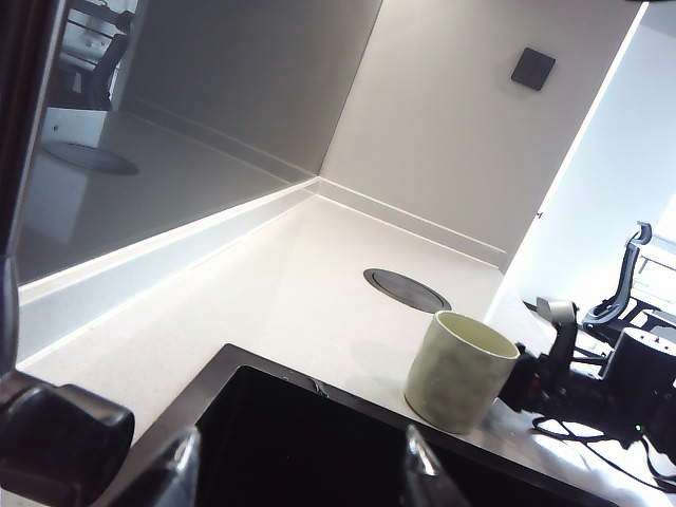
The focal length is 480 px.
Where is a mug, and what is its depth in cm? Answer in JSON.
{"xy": [463, 363], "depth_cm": 44.4}
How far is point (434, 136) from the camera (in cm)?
127.7
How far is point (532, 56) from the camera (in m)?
1.201
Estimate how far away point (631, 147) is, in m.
3.472
